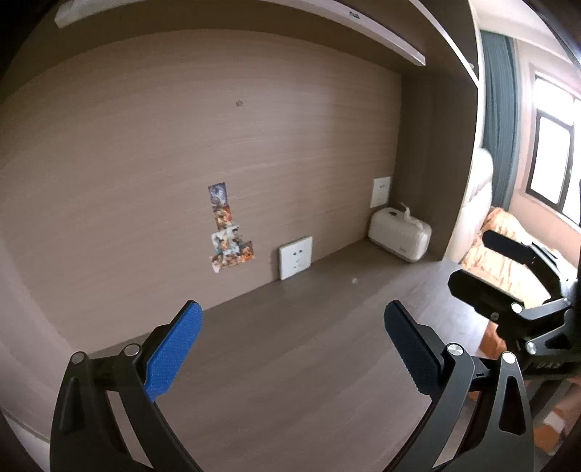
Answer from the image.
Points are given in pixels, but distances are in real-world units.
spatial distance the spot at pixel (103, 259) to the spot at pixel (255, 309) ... 11.8 in
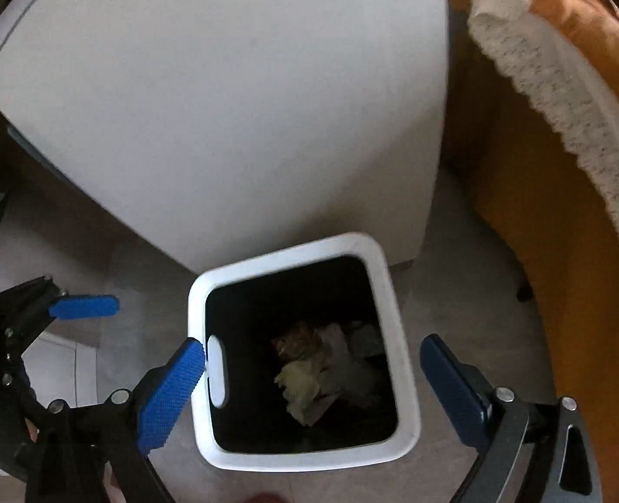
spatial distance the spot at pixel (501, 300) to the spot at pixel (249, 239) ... 19.0 in
